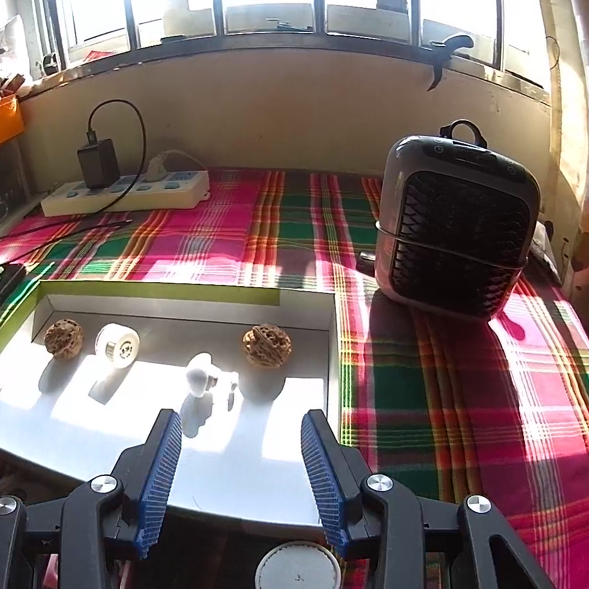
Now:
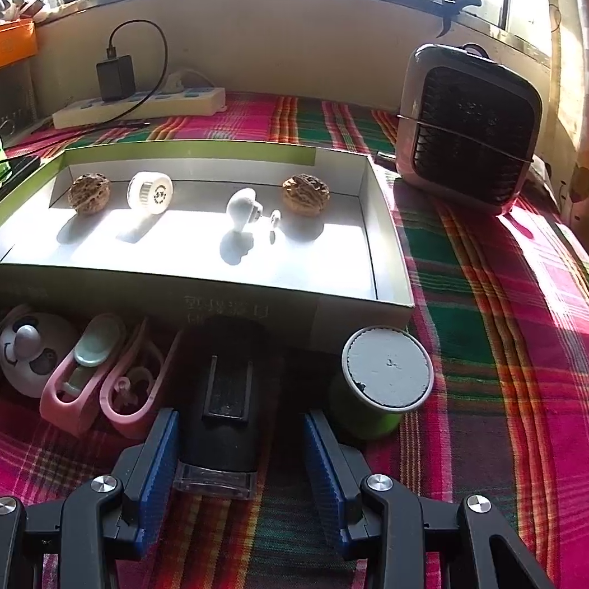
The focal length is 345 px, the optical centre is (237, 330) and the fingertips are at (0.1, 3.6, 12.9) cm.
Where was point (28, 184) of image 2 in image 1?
[11, 320]
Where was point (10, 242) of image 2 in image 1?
out of view
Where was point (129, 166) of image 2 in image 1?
[102, 302]
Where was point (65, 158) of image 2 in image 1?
[42, 288]
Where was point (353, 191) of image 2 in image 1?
[322, 325]
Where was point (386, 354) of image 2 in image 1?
[296, 570]
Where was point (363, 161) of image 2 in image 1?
[331, 298]
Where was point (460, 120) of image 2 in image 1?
[444, 226]
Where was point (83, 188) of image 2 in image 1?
[55, 339]
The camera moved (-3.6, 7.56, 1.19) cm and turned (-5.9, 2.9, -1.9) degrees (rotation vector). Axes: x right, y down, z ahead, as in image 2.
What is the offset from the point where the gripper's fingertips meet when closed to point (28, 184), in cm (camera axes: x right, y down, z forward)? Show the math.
In image 1: (11, 320)
Lens distortion: too large to triangulate
Depth ≈ 20.4 cm
Right of the camera ≈ -15.4 cm
Down from the camera ≈ -10.8 cm
Offset = (right, down, depth) − fingertips = (-15.4, -10.8, 20.4) − (0.1, 3.6, 12.9) = (-15.5, -14.4, 7.5) cm
Between the fingers? no
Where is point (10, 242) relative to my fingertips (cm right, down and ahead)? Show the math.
In image 1: out of view, so can't triangulate
Depth ≈ 19.9 cm
Right of the camera ≈ -16.0 cm
Down from the camera ≈ -6.2 cm
Offset = (right, down, depth) − fingertips = (-16.0, -6.2, 19.9) − (0.1, 3.6, 12.9) = (-16.1, -9.8, 7.0) cm
Between the fingers? no
